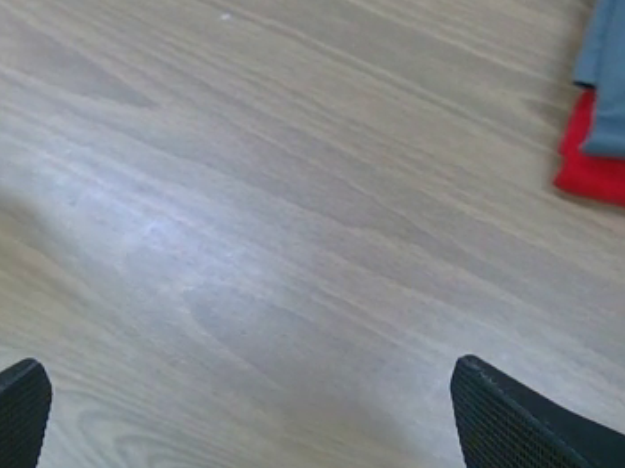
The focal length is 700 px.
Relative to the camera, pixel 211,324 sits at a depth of 29.4 cm.
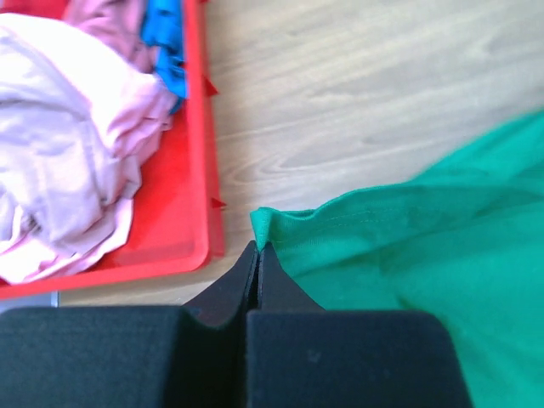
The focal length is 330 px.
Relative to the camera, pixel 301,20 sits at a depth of 41.5 cm.
